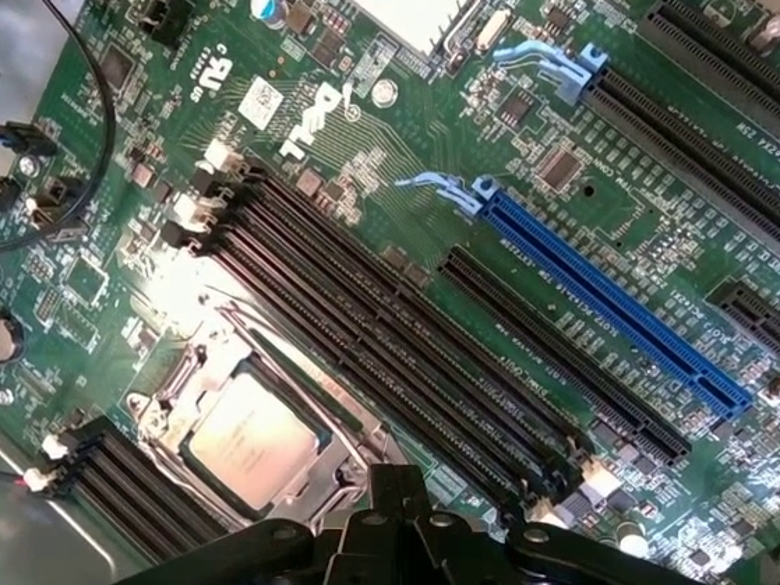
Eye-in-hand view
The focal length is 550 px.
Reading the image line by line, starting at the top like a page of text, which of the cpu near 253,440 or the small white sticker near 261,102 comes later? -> the cpu
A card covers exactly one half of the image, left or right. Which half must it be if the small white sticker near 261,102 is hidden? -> left
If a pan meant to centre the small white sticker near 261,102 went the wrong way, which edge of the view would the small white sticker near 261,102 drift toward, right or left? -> left
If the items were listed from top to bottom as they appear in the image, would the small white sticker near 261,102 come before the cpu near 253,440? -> yes
